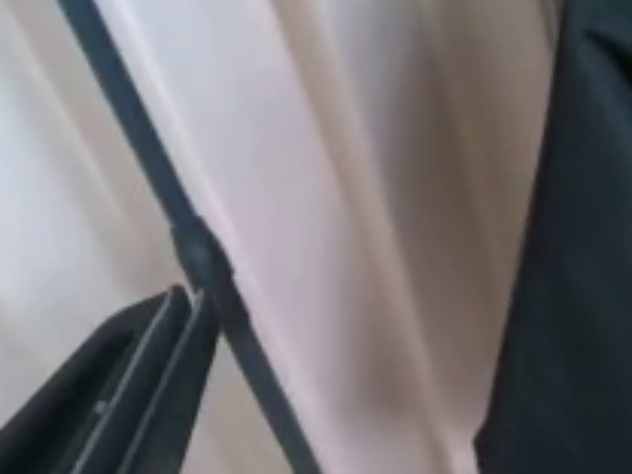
[INFO] estimated depth of the spot at pixel (521, 86): 36.8 inches
[INFO] range the spot at pixel (521, 86) to the spot at pixel (472, 320): 12.3 inches
[INFO] closest between the spot at pixel (135, 44) and the spot at pixel (451, 271): the spot at pixel (135, 44)
[INFO] the spot at pixel (603, 442) depth: 24.7 inches
[INFO] depth reading for the spot at pixel (387, 250): 41.2 inches
[INFO] sensor-to-spot at pixel (472, 320) distance: 44.9 inches
[INFO] the spot at pixel (366, 396) ↔ the spot at pixel (451, 271) distance: 8.3 inches
[INFO] depth at the spot at pixel (366, 396): 47.6 inches
